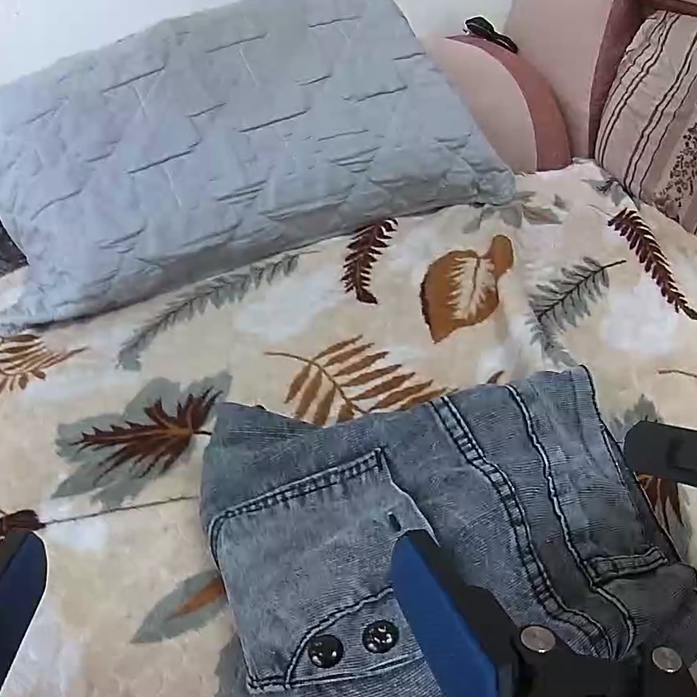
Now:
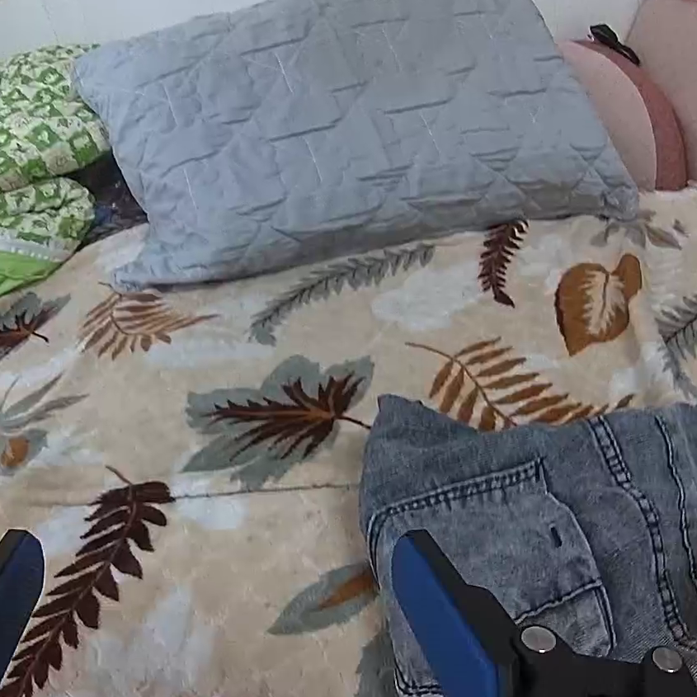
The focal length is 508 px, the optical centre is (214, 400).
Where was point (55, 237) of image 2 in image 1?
out of view
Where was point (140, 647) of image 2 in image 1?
[17, 665]
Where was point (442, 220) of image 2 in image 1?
[306, 229]
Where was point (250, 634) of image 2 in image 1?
[113, 646]
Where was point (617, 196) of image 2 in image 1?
[489, 182]
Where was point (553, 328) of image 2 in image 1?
[418, 319]
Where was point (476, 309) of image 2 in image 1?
[338, 311]
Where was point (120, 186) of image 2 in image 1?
[1, 232]
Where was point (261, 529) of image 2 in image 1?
[121, 545]
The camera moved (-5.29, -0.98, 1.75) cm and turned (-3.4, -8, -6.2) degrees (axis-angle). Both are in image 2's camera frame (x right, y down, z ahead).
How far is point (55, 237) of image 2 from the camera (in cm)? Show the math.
In image 1: out of view, so can't triangulate
Depth ≈ 61.5 cm
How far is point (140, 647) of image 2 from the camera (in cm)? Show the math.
In image 1: (17, 665)
Lens distortion: too large to triangulate
Depth ≈ 26.0 cm
